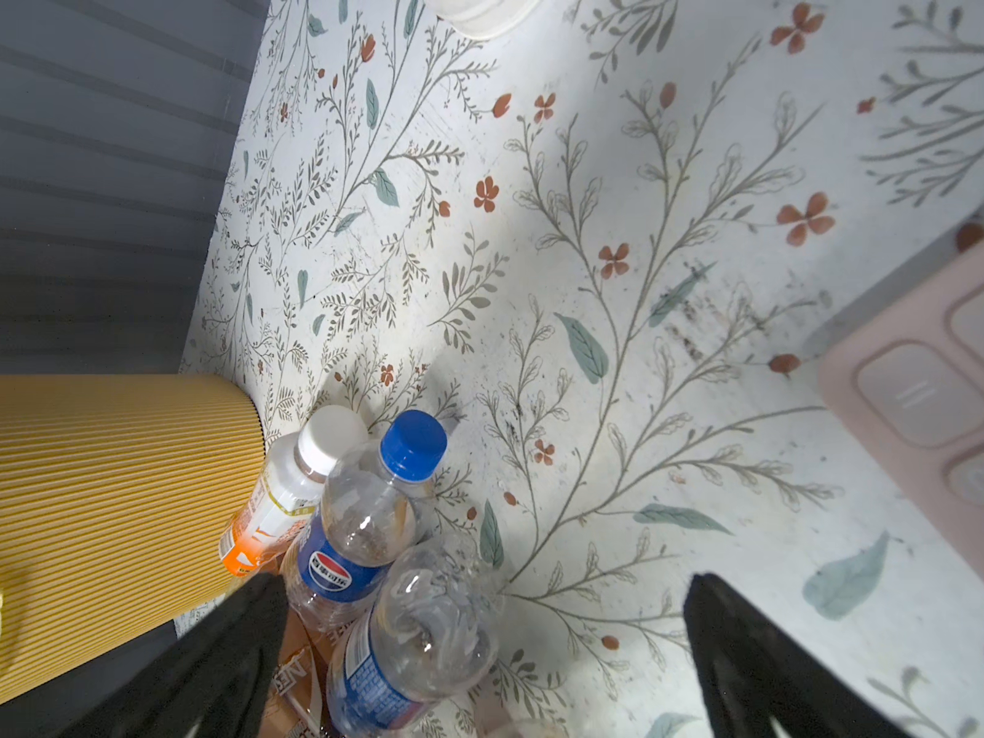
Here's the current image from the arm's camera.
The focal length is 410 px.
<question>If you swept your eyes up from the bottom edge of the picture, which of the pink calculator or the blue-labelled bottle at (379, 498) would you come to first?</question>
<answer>The blue-labelled bottle</answer>
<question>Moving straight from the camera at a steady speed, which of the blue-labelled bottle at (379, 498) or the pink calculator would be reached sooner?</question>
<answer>The pink calculator</answer>
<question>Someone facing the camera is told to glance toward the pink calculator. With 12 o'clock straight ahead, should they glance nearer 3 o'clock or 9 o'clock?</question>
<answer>9 o'clock</answer>
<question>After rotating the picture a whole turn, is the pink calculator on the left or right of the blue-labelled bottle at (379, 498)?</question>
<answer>Right</answer>
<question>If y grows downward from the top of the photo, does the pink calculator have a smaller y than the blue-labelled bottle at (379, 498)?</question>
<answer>Yes</answer>
